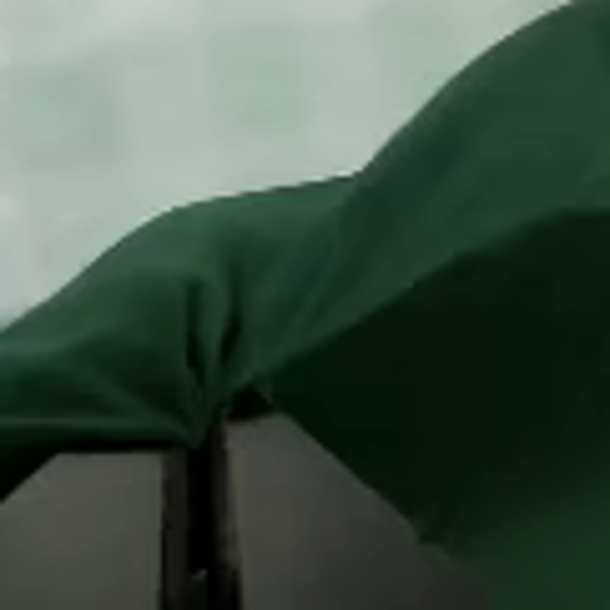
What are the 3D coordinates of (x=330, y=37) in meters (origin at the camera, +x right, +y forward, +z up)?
(0.010, 0.463, 0.103)

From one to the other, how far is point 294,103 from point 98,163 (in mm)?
85

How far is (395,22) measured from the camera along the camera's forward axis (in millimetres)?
480

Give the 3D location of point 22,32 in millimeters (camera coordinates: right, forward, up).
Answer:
(-93, 391, 90)

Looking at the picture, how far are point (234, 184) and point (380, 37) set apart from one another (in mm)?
91

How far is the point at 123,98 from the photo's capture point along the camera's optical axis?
1.356ft

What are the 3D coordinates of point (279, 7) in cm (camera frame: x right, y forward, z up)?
(-0.9, 44.9, 11.1)

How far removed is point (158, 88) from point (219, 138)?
0.030 meters

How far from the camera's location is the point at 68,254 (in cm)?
40.4

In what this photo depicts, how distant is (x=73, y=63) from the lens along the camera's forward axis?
402 mm

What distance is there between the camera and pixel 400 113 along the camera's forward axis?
0.484 metres

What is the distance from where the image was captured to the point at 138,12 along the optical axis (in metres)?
0.416

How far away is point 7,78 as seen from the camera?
0.389 m

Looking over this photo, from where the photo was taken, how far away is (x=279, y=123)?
45.0 cm

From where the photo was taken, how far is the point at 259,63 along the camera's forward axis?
17.51 inches

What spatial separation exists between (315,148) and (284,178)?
1.8cm
